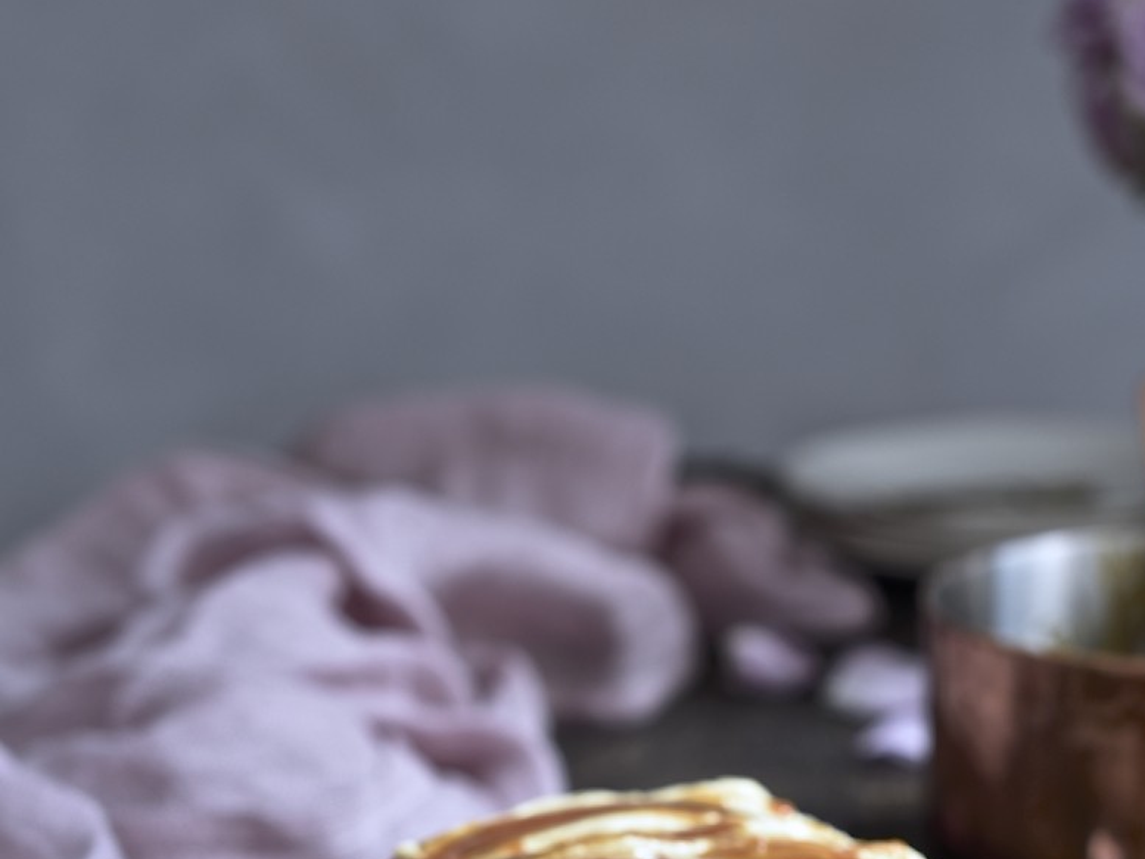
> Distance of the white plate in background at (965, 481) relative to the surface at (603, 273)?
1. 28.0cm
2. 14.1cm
1
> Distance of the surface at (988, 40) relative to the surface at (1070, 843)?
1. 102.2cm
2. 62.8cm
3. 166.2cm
2
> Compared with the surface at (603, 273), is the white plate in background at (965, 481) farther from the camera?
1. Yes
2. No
2
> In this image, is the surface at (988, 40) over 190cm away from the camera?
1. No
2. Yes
1
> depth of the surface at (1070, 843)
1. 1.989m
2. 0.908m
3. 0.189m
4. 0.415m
2
